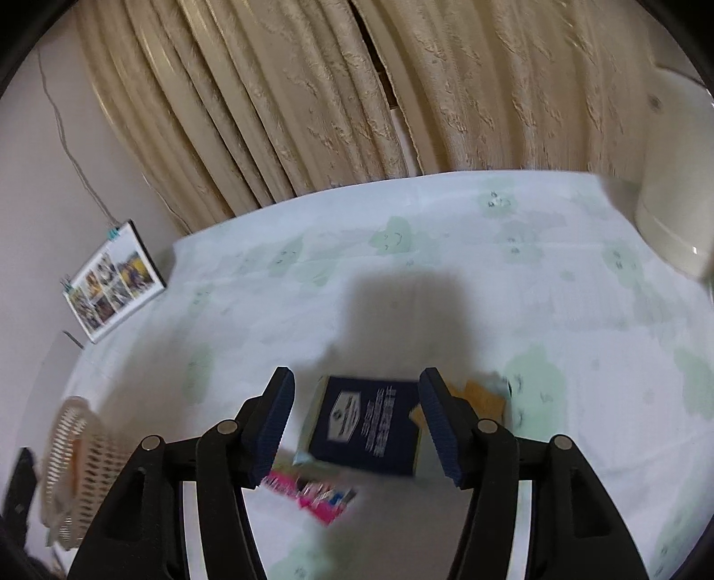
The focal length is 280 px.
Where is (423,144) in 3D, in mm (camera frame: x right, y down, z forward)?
(183, -431, 639)

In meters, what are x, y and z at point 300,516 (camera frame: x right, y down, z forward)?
(-0.032, 0.123, 0.121)

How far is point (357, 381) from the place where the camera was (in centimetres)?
15.8

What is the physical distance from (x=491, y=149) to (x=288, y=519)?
0.830 m

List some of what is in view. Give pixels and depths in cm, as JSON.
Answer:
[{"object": "table", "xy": [558, 312], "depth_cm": 15.2}]

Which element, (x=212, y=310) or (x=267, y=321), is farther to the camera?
(x=212, y=310)

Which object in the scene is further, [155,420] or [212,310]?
[212,310]

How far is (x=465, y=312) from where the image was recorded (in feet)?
0.594

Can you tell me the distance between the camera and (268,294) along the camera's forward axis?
27.2cm

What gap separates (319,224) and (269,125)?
1.685 ft

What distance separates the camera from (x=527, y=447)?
65 millimetres

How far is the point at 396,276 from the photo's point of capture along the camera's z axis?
22.7cm

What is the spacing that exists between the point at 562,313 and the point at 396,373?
0.405 ft

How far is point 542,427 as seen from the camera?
11.2 centimetres

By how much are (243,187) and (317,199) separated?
0.647 m

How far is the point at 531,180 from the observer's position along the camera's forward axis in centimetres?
23.5

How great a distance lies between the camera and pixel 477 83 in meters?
0.473

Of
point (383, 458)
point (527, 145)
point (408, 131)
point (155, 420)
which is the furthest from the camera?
point (408, 131)
